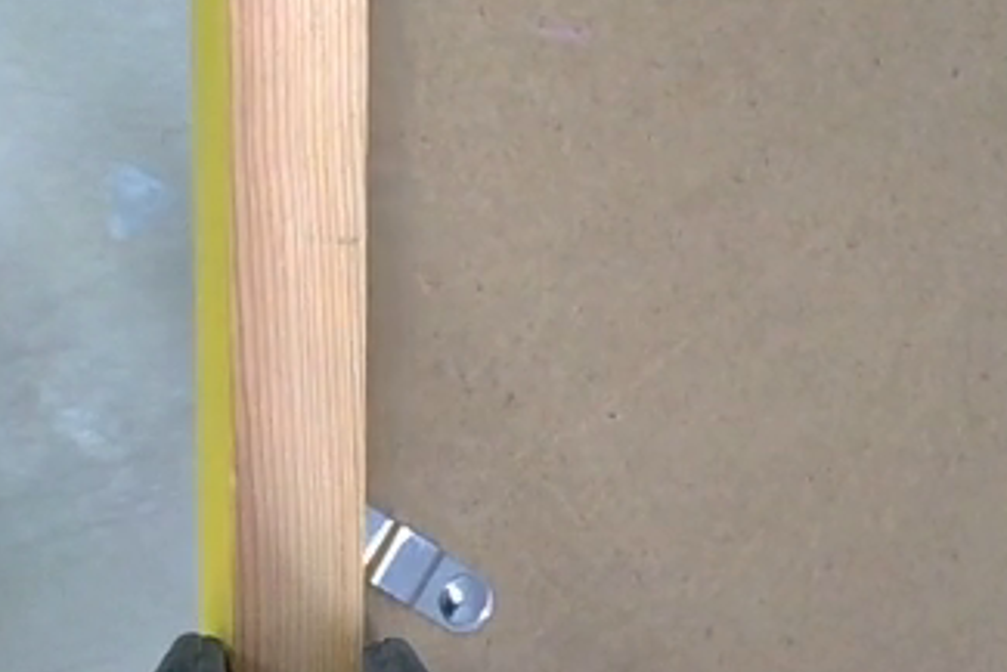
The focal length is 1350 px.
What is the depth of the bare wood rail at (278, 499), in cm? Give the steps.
Physical size ≈ 1.6 cm
Edge pixels: (207, 500), (362, 499)
Apparent size = √((362 - 207)² + (500 - 499)²) = 155 px
Distance from the camera = focal length × physical size / apparent size = 1350 × 1.6 / 155 = 13.9 cm
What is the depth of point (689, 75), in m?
0.145
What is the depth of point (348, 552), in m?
0.143
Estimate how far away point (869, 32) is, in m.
0.149
